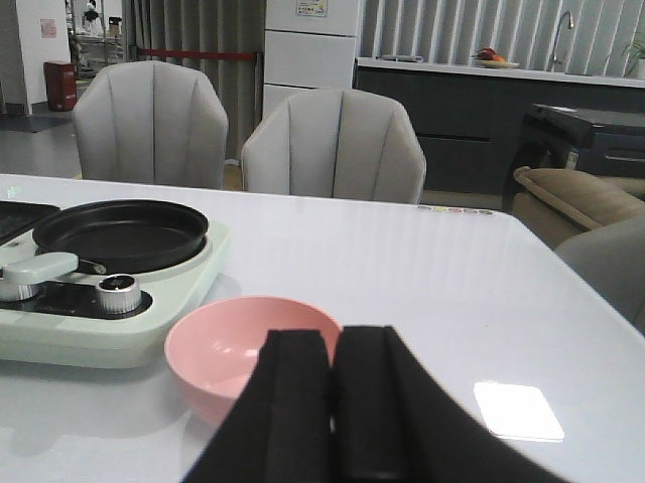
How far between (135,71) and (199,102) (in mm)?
242

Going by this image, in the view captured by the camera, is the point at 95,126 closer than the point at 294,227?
No

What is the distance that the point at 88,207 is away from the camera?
1.814 feet

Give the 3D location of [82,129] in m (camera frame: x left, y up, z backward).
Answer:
(0.753, 0.319, -1.584)

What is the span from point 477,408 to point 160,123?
5.163ft

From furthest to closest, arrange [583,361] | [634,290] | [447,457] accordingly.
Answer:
1. [634,290]
2. [583,361]
3. [447,457]

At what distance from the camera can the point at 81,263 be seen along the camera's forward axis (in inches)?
17.12

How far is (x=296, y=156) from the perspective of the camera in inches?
52.69

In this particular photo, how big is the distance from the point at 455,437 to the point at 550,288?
62.6cm

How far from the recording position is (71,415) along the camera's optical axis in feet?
1.193

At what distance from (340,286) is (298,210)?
275 millimetres

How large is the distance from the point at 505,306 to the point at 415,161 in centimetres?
69.9

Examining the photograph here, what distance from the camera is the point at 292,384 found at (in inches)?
3.56

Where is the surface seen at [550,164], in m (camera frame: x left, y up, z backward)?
(-0.852, 0.242, -1.843)

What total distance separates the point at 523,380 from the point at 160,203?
42.6 cm

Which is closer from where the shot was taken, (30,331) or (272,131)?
(30,331)

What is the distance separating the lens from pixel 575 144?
1722 mm

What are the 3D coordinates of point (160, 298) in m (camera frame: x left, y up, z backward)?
(0.133, -0.057, -0.415)

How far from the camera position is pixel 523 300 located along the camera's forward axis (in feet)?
1.960

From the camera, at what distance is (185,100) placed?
1.709m

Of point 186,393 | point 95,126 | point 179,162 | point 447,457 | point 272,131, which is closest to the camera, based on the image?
point 447,457

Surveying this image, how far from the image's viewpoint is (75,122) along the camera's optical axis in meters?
1.578

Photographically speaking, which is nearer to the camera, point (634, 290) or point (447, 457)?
point (447, 457)
